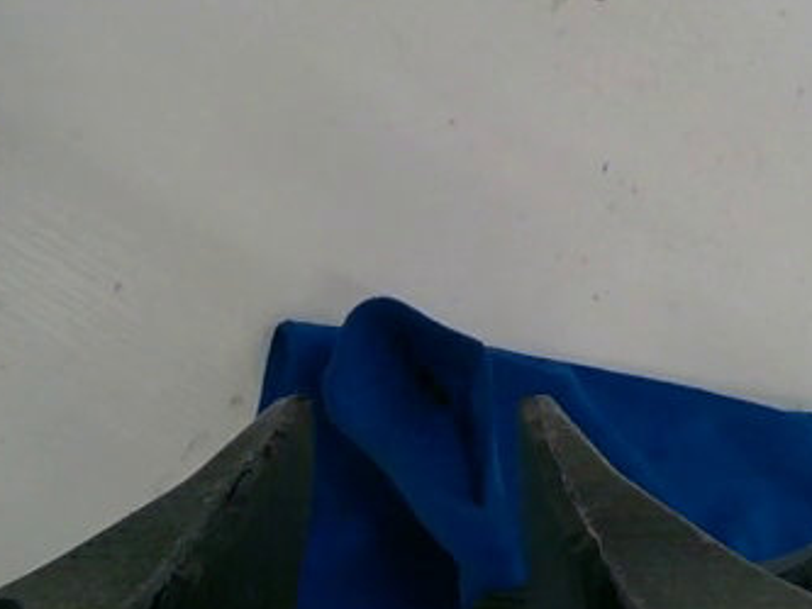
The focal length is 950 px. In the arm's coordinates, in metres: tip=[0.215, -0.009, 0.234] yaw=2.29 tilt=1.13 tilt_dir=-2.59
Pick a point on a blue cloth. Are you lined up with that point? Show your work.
Blue cloth: at (374, 388)
Where the gripper would land if it went straight down: (229, 469)
Error right in the picture ≈ 0.049 m
Error up in the picture ≈ 0.030 m
Picture right, in the arm's axes = (cos(yaw), sin(yaw)) = (cos(2.29), sin(2.29)) = (-0.659, 0.752)
Picture up, in the arm's axes = (-sin(yaw), cos(yaw)) = (-0.752, -0.659)
Move = error right · picture right + error up · picture up = 0.049 · (-0.659, 0.752) + 0.030 · (-0.752, -0.659) = (-0.055, 0.017) m
Goal = tip + move = (0.215, -0.009) + (-0.055, 0.017) = (0.160, 0.008) m
Distance to move = √((-0.055)² + 0.017²) = 0.058 m
Lined up (within 0.02 m)? 0.058 ≥ 0.02, so no
